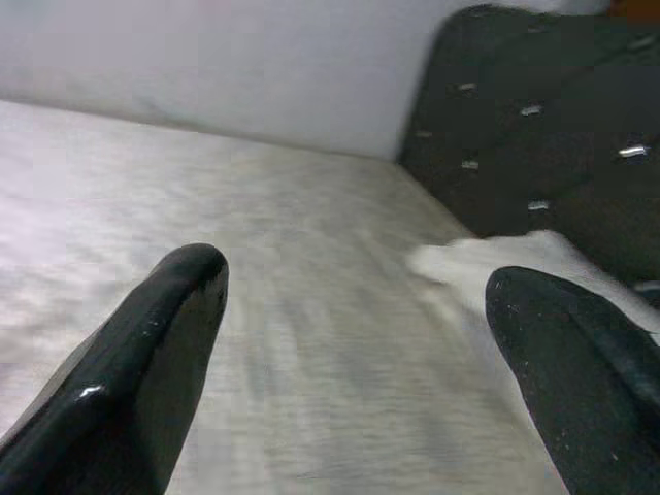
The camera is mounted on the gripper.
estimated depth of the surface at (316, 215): 99.3 cm.
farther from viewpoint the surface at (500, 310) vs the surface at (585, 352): The surface at (500, 310).
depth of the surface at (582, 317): 7.3 cm.
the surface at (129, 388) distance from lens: 5.8 cm.
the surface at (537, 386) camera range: 8.4 cm.
